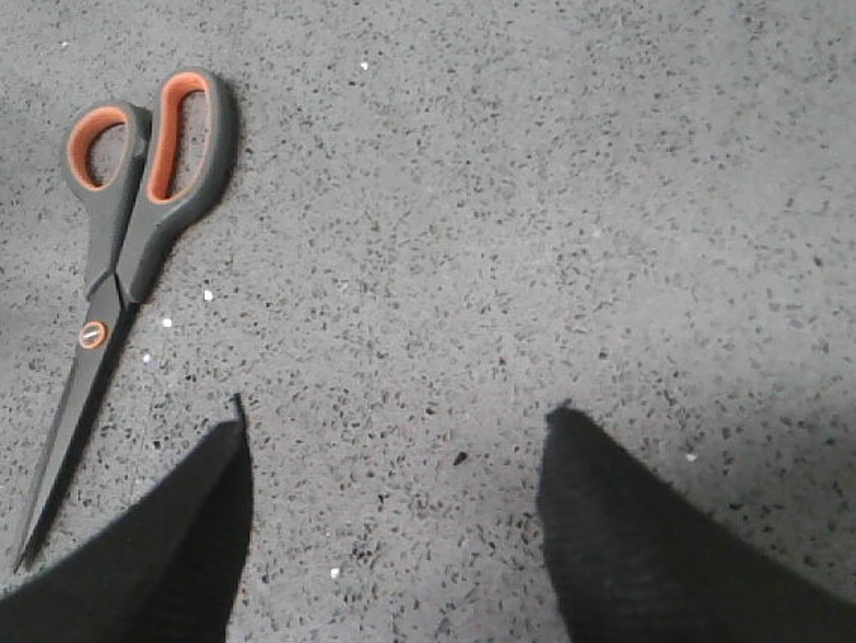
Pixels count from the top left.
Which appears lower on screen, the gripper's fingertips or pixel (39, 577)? pixel (39, 577)
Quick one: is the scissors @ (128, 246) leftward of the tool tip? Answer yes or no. yes
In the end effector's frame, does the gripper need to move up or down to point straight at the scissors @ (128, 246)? down
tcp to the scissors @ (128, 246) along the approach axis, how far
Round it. 17 centimeters
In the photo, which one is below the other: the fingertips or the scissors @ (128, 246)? the fingertips
